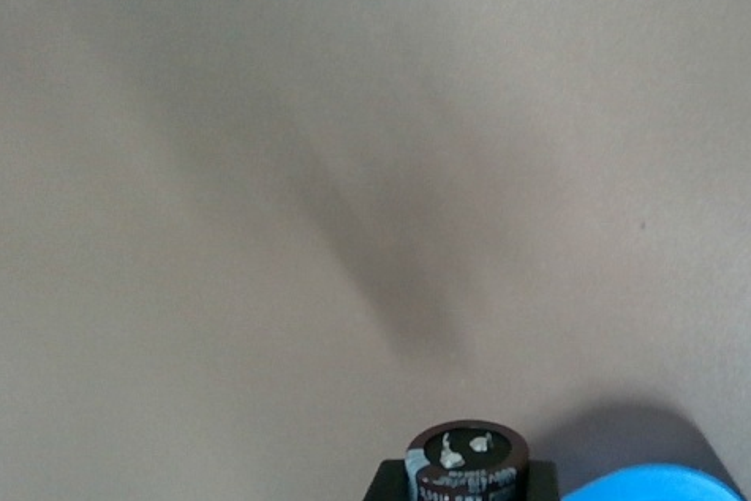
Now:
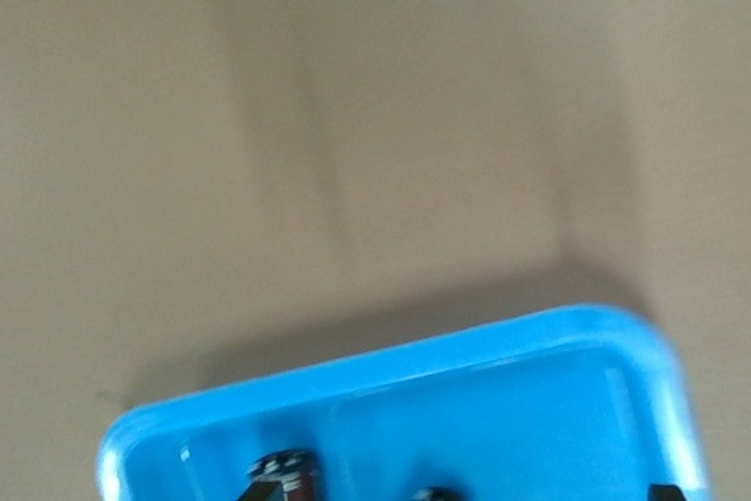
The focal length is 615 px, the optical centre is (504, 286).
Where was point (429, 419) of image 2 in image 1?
out of view
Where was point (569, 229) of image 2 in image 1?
[586, 374]
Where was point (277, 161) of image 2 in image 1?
[274, 392]
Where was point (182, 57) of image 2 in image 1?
[146, 323]
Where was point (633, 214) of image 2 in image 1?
[646, 341]
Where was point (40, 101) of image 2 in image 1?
[32, 401]
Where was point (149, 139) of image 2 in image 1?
[146, 406]
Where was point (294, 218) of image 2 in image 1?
[311, 439]
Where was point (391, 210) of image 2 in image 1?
[402, 406]
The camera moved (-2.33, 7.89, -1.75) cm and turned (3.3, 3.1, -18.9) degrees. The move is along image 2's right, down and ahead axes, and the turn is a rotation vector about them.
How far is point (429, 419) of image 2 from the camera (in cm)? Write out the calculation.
In image 1: out of view, so can't triangulate
Estimated depth ≈ 28.0 cm
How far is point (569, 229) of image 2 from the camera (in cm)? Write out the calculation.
In image 1: (586, 374)
Lens distortion: small
Corrected for the turn = (586, 374) rotated by (-3.3, -3.1, 18.9) degrees = (515, 426)
Disparity in y = 426 - 229 = 197 px
Pixels from centre = 426 - 286 = 140 px
Depth = (focal length * move down - pixels from centre * move ahead) / disparity = (615 * 7.89 - 140 * (-1.75)) / 197 = (4852.35 - (-245)) / 197 = 5097.35 / 197 = 25.9 cm
